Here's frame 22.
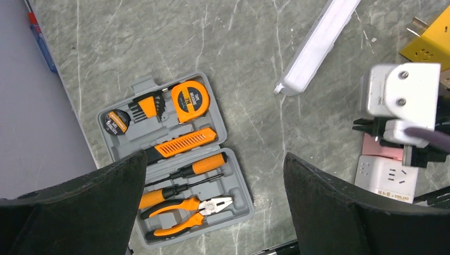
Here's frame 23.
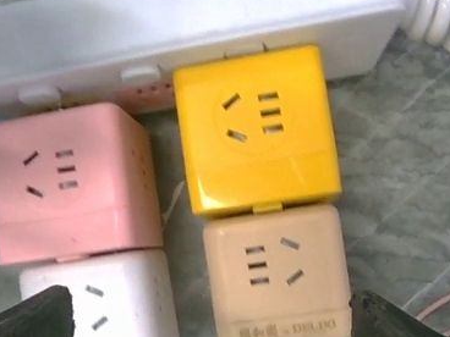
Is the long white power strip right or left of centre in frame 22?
right
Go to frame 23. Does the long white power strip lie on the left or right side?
left
